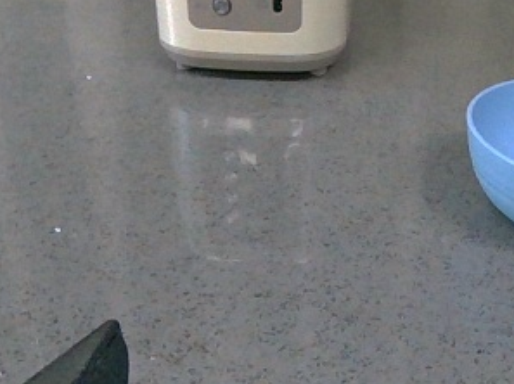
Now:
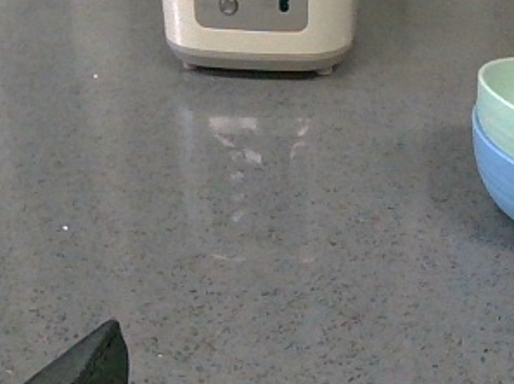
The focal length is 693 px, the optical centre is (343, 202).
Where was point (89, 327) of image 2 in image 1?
[82, 329]
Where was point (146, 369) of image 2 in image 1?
[138, 371]
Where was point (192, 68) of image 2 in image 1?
[186, 69]
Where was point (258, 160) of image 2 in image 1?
[252, 160]
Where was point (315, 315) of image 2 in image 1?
[308, 317]
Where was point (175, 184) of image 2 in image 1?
[168, 185]
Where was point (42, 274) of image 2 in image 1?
[34, 276]
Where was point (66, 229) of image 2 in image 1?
[59, 231]
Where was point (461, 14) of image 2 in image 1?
[455, 14]
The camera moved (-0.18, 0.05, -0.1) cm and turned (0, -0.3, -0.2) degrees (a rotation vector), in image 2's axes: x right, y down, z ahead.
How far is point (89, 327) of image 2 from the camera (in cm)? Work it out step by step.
Same point in image 1: (82, 329)
Lens distortion: small
Corrected for the turn = (82, 329) rotated by (0, 0.3, 0.2) degrees = (86, 328)
Disparity in x = 86 - 89 = -3 px, too small to triangulate
Estimated depth: about 31.1 cm
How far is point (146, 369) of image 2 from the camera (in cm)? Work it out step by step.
Same point in image 1: (138, 371)
Lens distortion: small
Corrected for the turn = (138, 371) rotated by (0, 0.3, 0.2) degrees = (141, 370)
Disparity in x = 141 - 146 = -5 px, too small to triangulate
Estimated depth: about 29.2 cm
